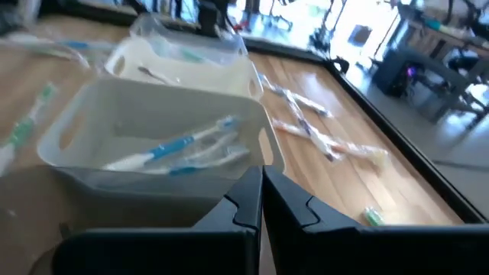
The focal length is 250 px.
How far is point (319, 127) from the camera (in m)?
0.458
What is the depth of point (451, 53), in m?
2.914
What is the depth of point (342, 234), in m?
0.044
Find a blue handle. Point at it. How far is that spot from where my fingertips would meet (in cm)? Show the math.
Where the fingertips would meet: pixel (267, 178), depth ~ 10.9 cm
Blue handle: pixel (169, 148), depth ~ 25.2 cm
Forward = object depth - fingertip depth = 25.2 - 10.9 = 14.3 cm
Right of the fingertips ~ -8.5 cm
Down from the fingertips ~ -0.5 cm
Straight-line distance = sqrt(forward**2 + right**2 + down**2) = sqrt(14.3**2 + (-8.5)**2 + (-0.5)**2) = 16.6 cm
